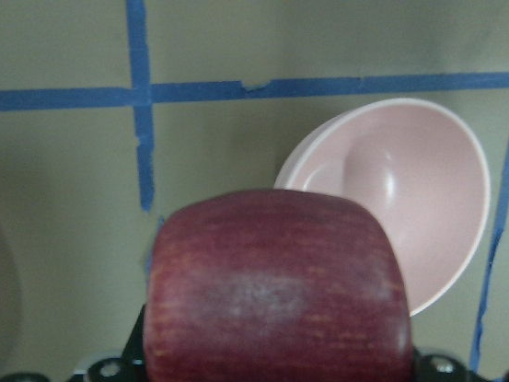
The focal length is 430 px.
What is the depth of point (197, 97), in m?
0.23
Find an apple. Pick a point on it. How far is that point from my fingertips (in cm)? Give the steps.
Where the fingertips would meet: at (261, 323), depth ≈ 15.9 cm
Apple: at (276, 329), depth ≈ 10.0 cm
Ahead = object depth − fingertip depth = 10.0 − 15.9 = -5.9 cm
Right of the fingertips ≈ -0.1 cm
Down from the fingertips ≈ -1.3 cm
Straight-line distance = √(ahead² + right² + down²) = √((-5.9)² + (-0.1)² + (-1.3)²) = 6.0 cm
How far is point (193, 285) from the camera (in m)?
0.10
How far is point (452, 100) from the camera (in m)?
0.27
